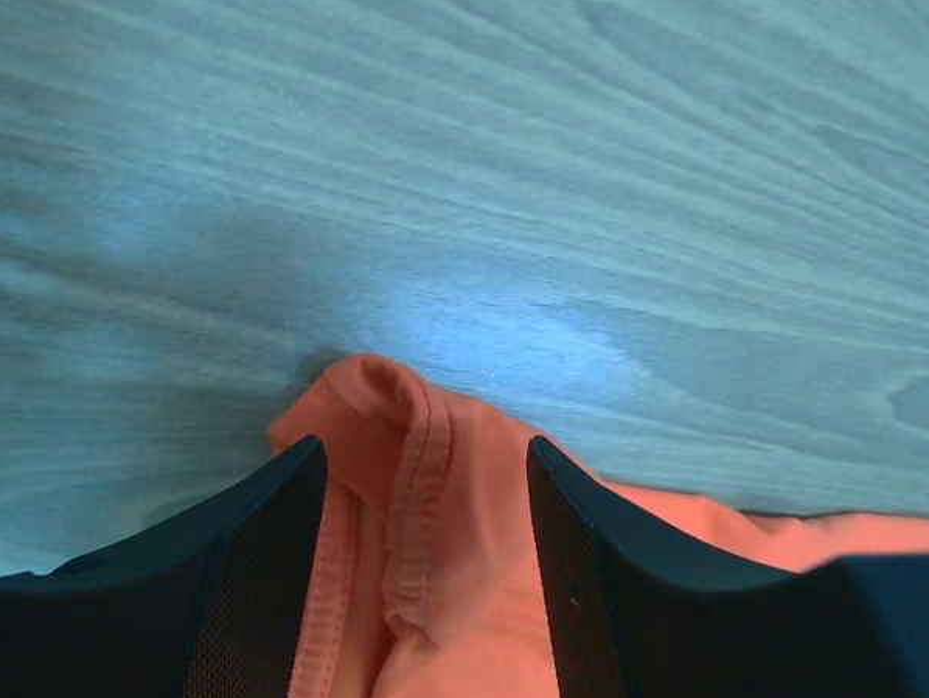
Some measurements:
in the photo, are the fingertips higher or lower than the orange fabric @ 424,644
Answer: higher
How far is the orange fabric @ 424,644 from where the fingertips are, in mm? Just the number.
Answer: 63
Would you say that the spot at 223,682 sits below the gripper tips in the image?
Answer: yes
